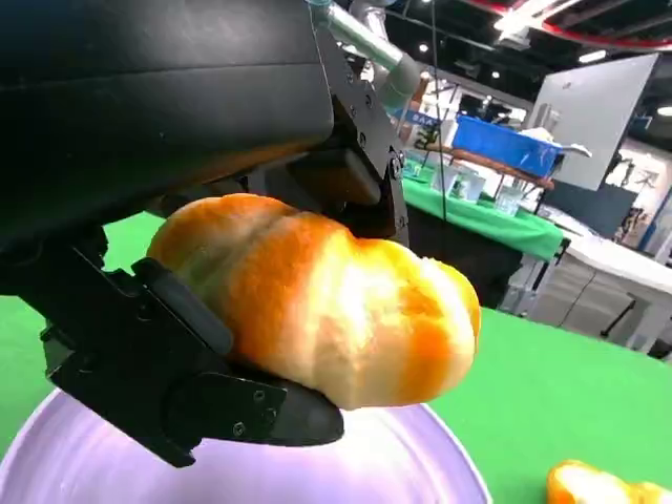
<question>depth from camera for the plate at (400,474)
Report lengths in mm. A rough figure will do.</question>
<answer>Around 211 millimetres.</answer>
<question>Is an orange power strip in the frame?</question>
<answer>no</answer>
